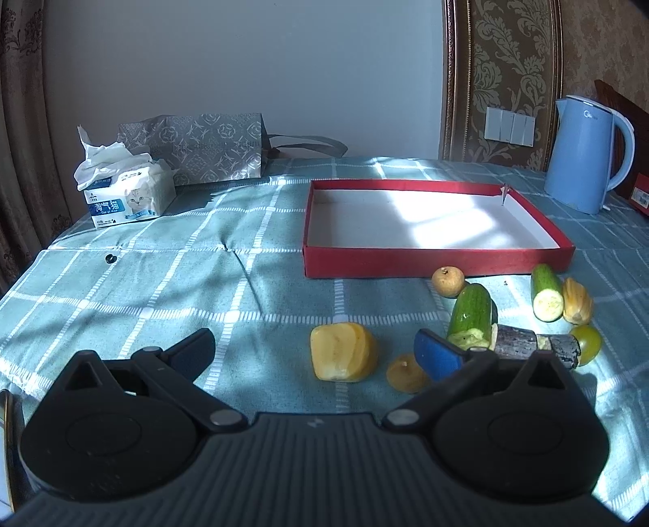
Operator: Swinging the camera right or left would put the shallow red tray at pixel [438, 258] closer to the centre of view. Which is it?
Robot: right
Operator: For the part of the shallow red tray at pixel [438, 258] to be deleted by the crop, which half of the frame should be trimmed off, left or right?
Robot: right
